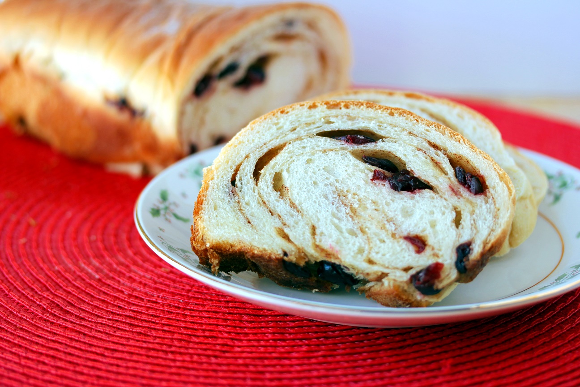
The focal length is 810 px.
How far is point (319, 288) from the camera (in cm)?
28.1
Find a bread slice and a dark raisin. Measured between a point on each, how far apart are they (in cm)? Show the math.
Bread slice: pixel (353, 203), depth ~ 28.4 cm
Dark raisin: pixel (407, 182), depth ~ 28.4 cm
Offset across the image ~ 2.0 cm
Depth offset = 28.4 - 28.4 = 0.0 cm
Distance = sqrt(offset across the image**2 + depth offset**2) = sqrt(2.0**2 + 0.0**2) = 2.0 cm
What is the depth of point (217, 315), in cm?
29.1
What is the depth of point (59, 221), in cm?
38.5
